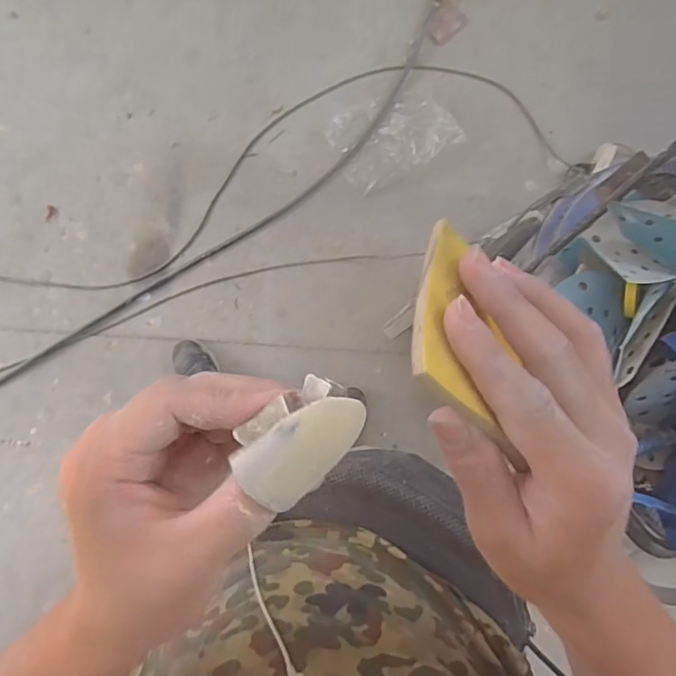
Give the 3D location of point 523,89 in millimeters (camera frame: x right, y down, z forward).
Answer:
(498, -666, 1381)

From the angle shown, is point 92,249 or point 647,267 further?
point 92,249

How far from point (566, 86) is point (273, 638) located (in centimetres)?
153.8

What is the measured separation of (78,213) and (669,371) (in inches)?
51.91

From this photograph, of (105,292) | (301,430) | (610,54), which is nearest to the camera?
(301,430)

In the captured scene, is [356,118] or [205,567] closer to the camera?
[205,567]

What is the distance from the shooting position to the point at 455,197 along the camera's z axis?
1333 millimetres

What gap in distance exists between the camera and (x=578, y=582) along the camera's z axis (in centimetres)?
21.0

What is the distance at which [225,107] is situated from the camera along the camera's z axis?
1333 millimetres

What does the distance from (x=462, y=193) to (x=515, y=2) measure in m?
0.548

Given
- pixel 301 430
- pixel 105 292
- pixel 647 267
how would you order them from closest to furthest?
pixel 301 430, pixel 647 267, pixel 105 292

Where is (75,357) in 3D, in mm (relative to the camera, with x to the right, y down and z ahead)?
(-657, 48, 1289)

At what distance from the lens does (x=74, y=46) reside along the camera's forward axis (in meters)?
1.335

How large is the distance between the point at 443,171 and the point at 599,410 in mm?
1212

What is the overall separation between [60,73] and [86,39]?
11.3 centimetres

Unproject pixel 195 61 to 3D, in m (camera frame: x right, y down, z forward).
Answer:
(-0.377, -0.729, 1.361)

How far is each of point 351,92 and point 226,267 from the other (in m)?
0.565

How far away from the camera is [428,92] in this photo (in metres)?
1.351

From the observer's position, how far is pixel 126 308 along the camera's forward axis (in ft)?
4.277

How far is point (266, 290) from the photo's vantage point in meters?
1.314

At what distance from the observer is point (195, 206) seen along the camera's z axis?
1.312 meters

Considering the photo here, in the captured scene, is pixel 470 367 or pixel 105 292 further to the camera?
pixel 105 292

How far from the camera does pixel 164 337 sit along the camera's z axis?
4.376ft
